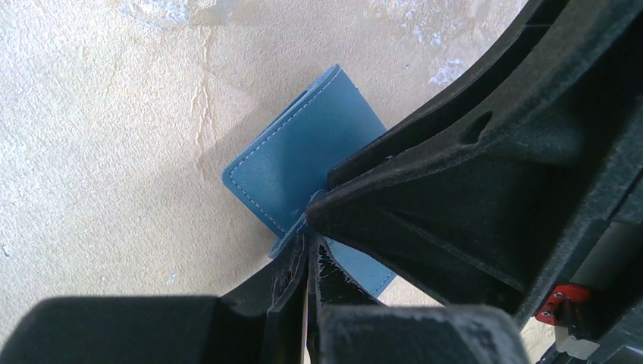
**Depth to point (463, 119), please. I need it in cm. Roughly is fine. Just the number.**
8

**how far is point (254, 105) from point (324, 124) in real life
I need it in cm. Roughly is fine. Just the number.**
3

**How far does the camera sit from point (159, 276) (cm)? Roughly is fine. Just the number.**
14

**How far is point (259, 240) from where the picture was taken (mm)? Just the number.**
156

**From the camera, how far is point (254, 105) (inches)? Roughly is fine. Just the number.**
6

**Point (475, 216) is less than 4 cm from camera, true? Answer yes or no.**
no

